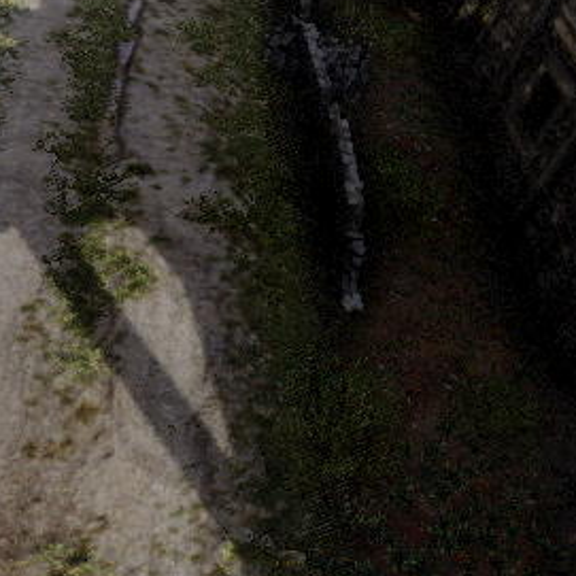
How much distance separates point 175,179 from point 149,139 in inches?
32.1

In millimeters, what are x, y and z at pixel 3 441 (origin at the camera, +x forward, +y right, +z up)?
(6750, -2532, -1378)

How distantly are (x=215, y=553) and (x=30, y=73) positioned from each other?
6.91 metres

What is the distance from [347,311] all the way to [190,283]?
1.98m

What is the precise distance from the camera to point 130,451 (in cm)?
698

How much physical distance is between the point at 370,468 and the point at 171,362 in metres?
2.43

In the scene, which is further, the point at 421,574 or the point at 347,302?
the point at 347,302

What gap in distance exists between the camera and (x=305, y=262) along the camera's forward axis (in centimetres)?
925

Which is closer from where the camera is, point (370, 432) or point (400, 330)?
point (370, 432)

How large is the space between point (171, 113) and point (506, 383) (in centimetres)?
611

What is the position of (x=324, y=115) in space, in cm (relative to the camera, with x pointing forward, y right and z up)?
(1049, 61, 269)

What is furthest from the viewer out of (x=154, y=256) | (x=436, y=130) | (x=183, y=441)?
(x=436, y=130)

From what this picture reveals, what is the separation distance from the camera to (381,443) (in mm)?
7518

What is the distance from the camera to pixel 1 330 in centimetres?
738

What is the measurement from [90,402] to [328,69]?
23.9 feet

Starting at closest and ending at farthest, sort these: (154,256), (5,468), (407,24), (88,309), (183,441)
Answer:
(5,468) → (183,441) → (88,309) → (154,256) → (407,24)

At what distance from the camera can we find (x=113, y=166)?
9.22 m

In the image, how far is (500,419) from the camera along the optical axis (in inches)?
326

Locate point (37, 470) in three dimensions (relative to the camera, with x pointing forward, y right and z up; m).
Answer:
(6.68, -2.21, -1.64)

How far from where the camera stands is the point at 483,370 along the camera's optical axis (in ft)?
29.3

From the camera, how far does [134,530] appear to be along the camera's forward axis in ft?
21.6

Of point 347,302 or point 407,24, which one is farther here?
point 407,24

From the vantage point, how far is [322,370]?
8078 millimetres
